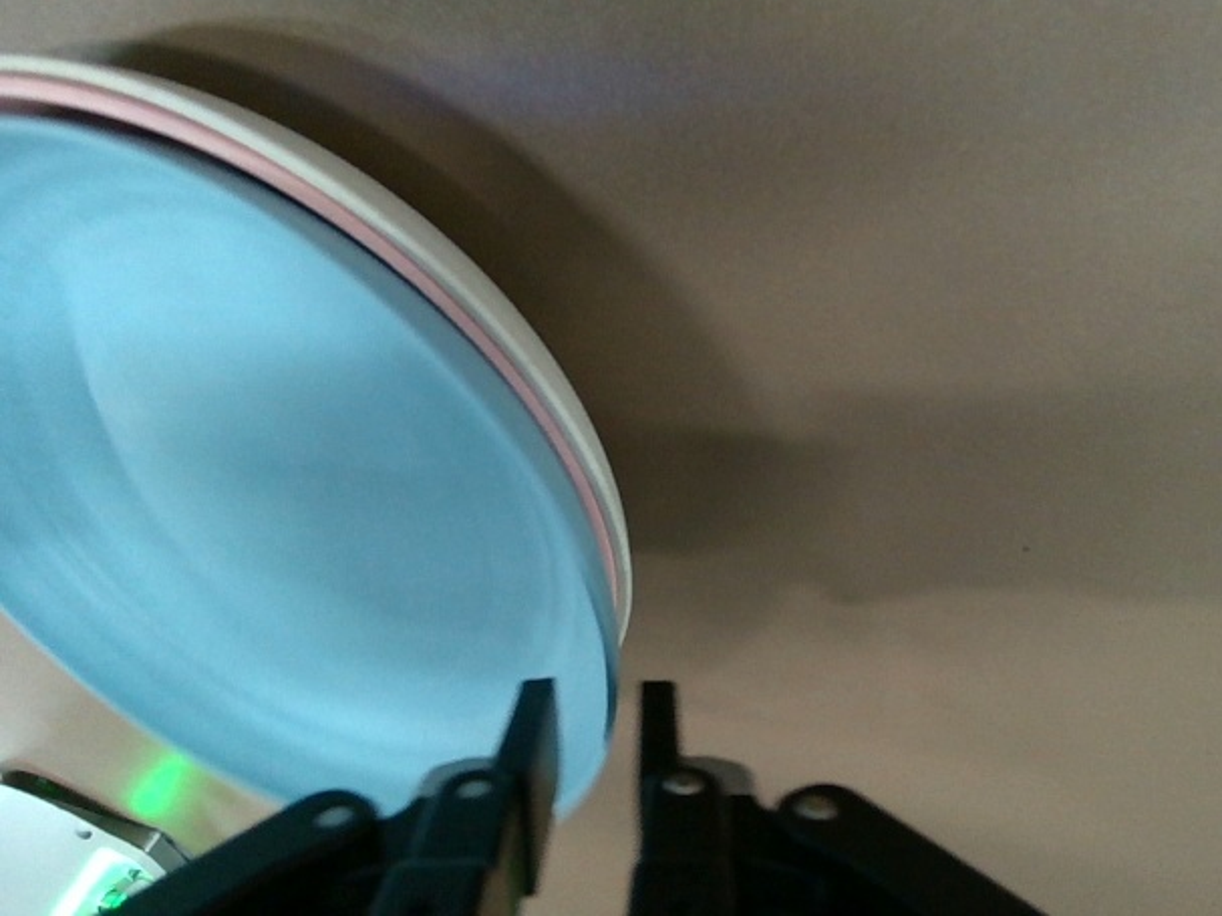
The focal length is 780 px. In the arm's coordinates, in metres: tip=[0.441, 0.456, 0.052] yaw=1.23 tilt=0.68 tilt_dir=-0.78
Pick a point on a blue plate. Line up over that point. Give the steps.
Blue plate: at (292, 528)
Spot straight below the gripper: (605, 699)
Error right in the picture ≈ -0.094 m
Error up in the picture ≈ 0.004 m
Picture right, in the arm's axes = (cos(yaw), sin(yaw)) = (cos(1.23), sin(1.23)) = (0.334, 0.942)
Picture up, in the arm's axes = (-sin(yaw), cos(yaw)) = (-0.942, 0.334)
Move = error right × picture right + error up × picture up = -0.094 × (0.334, 0.942) + 0.004 × (-0.942, 0.334) = (-0.035, -0.087) m
New position = tip + move = (0.441, 0.456) + (-0.035, -0.087) = (0.406, 0.369) m
Length of the move = √((-0.035)² + (-0.087)²) = 0.094 m
Lined up before the move (within 0.02 m)? 0.094 ≥ 0.02, so no
